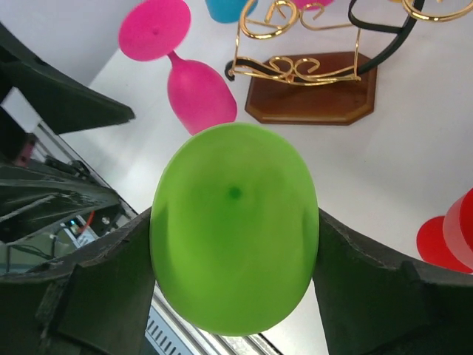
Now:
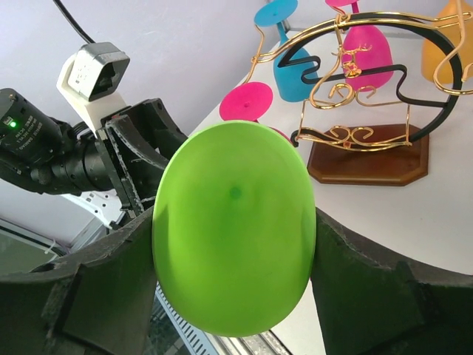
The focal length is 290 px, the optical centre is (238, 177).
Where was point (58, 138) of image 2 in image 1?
moved
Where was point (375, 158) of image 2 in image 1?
[319, 94]
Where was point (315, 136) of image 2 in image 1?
[253, 68]
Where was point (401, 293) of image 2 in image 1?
on the gripper
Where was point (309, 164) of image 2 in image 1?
[247, 102]
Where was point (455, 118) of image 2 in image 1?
[405, 45]
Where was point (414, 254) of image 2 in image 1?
[357, 200]
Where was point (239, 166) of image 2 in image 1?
moved
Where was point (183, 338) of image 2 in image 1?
hidden
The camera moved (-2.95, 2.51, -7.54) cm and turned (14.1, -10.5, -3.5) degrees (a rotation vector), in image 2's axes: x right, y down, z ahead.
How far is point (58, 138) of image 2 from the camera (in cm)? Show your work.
Match in image 1: it moved, so can't triangulate
Depth by eye ≈ 28.7 cm
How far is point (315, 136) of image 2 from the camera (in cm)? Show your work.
Match in image 1: (253, 68)
Lens distortion: small
With the camera's turn undone = (253, 68) rotated by (-14.1, 10.5, 3.5) degrees = (310, 145)
Disparity in y = 145 - 136 = 9 px, too small to triangulate
Depth by eye ≈ 55.6 cm
